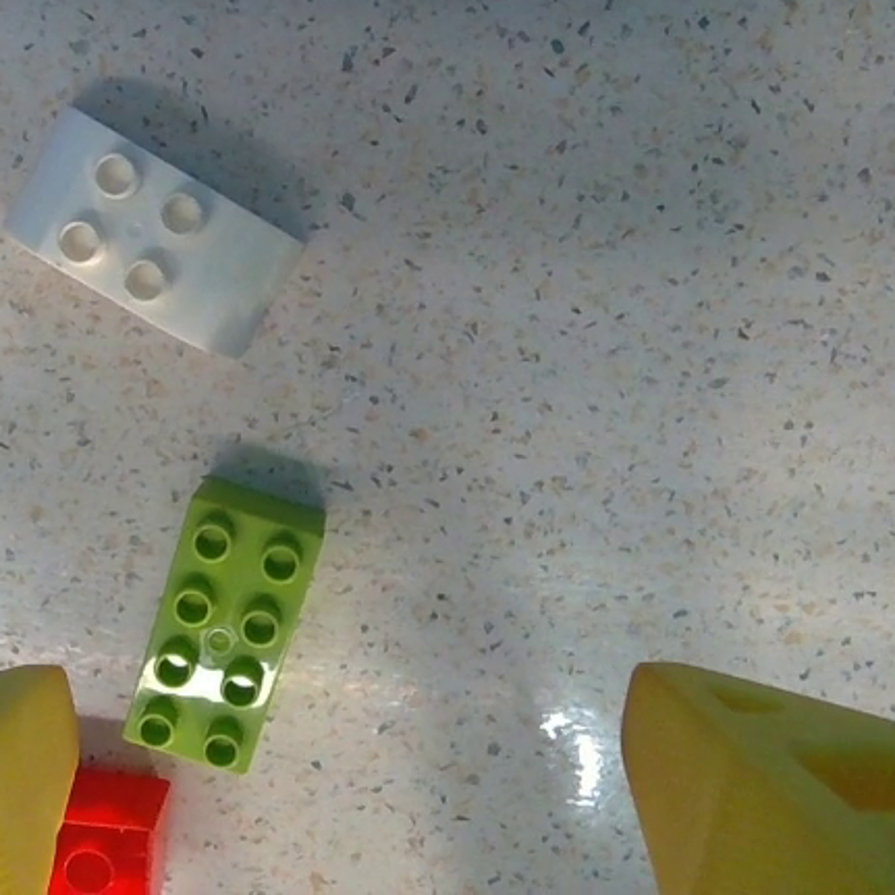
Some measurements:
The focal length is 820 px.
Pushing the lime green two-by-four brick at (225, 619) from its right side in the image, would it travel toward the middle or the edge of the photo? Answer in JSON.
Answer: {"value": "the edge"}
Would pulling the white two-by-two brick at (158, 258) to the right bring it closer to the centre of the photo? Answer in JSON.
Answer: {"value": "yes"}
